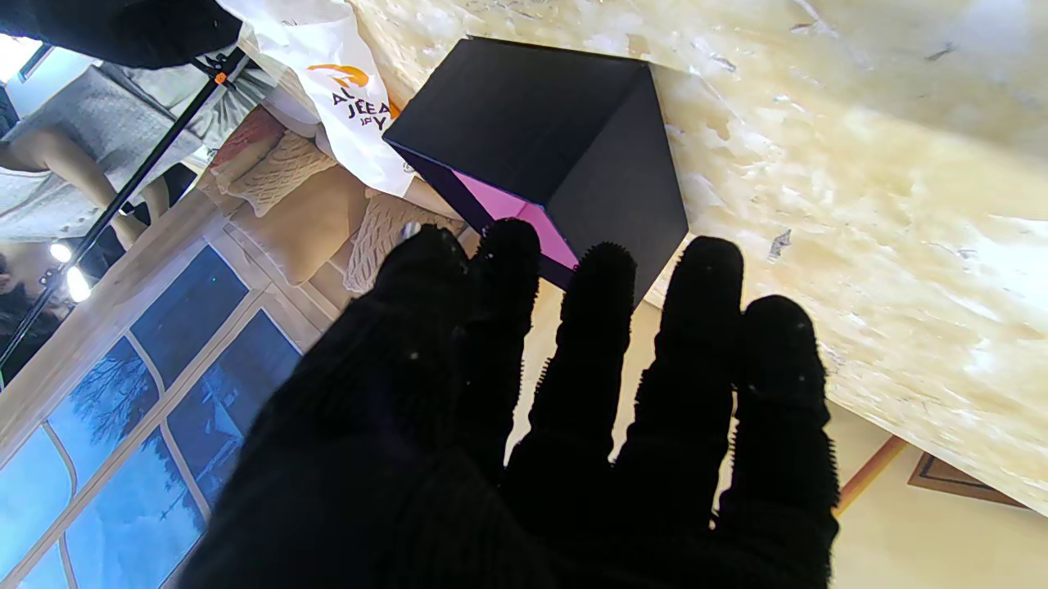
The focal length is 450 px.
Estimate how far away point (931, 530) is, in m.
0.341
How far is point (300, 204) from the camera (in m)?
0.827
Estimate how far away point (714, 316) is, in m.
0.112
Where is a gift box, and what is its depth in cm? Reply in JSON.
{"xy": [529, 132], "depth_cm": 19.6}
